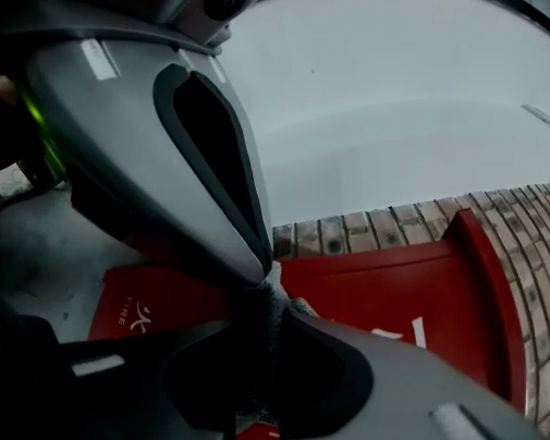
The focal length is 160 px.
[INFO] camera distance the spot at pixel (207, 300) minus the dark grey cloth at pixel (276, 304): 6.1 cm
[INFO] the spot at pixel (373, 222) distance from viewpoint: 33.8 cm
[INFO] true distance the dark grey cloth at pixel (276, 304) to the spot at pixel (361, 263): 7.4 cm
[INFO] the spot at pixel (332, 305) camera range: 10.0 cm
